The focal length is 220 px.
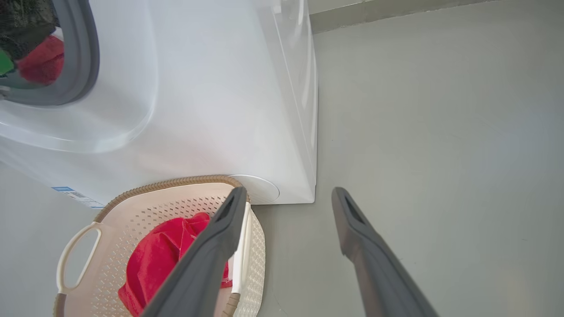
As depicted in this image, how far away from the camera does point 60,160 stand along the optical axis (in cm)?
36.8

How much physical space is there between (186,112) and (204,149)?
6.6cm

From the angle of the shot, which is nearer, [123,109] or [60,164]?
[123,109]

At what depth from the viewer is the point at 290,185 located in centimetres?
36.5

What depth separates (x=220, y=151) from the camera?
306 mm

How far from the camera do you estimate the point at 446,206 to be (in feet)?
1.223

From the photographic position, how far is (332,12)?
0.817 m

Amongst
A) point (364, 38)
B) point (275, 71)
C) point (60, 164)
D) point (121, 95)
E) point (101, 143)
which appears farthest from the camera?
point (364, 38)

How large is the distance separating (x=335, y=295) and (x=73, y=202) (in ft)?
2.634

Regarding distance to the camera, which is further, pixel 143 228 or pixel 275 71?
pixel 143 228

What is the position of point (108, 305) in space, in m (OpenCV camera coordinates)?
(-0.288, 0.216, 0.345)

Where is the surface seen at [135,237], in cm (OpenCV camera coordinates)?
(-29.0, 12.2, 42.2)

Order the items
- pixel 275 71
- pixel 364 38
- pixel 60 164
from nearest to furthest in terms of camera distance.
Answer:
1. pixel 275 71
2. pixel 60 164
3. pixel 364 38

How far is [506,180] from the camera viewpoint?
0.369m

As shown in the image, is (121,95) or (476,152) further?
(476,152)

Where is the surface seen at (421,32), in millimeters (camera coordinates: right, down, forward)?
(461, -476, 700)

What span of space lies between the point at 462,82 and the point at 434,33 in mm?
275

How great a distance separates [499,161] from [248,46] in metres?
0.490

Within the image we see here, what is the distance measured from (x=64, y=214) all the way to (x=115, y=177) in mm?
444

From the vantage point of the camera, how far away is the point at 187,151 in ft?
1.021

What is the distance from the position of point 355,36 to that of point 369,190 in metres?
0.658

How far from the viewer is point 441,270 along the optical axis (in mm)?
322

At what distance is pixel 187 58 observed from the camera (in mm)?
197
